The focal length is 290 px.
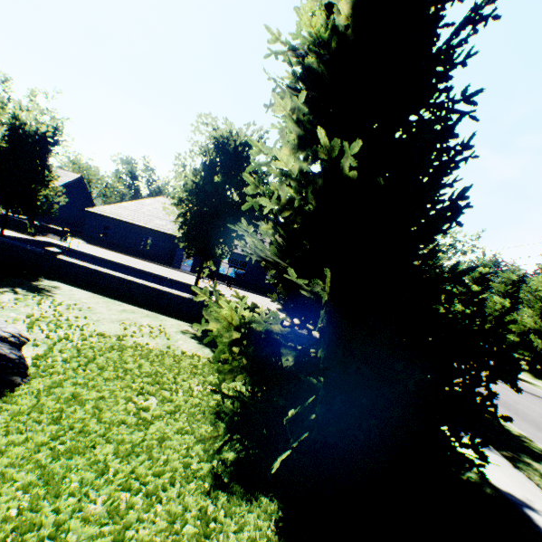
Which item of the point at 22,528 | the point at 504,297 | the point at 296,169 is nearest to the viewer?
the point at 22,528

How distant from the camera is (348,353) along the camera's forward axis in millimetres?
4189

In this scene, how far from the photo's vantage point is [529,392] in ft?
54.5

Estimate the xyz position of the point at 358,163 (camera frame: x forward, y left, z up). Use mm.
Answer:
(4432, -1313, 1612)

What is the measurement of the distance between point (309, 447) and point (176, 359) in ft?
11.3

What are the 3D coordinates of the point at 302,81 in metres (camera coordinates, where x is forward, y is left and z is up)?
(5.14, -0.54, 3.28)

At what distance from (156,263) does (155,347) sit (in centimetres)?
2504

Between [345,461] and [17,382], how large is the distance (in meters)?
4.59

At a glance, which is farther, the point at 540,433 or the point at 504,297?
the point at 504,297

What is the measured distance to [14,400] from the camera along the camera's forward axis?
3.52m

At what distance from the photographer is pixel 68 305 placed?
7.86 m

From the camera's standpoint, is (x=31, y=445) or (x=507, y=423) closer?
(x=31, y=445)

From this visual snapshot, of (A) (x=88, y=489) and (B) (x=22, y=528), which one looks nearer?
(B) (x=22, y=528)

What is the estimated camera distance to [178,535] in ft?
8.18

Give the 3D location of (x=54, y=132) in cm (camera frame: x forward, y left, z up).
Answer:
(1241, 931, 593)

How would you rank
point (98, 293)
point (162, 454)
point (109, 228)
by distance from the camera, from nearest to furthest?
point (162, 454) < point (98, 293) < point (109, 228)

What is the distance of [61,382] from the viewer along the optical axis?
4155 millimetres

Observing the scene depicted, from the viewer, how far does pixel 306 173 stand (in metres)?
5.44

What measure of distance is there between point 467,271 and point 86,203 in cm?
4727

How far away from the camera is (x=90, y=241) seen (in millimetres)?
32142

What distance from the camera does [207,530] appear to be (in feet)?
8.36

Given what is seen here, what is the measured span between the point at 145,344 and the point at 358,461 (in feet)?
16.2

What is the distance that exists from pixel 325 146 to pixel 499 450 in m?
7.53
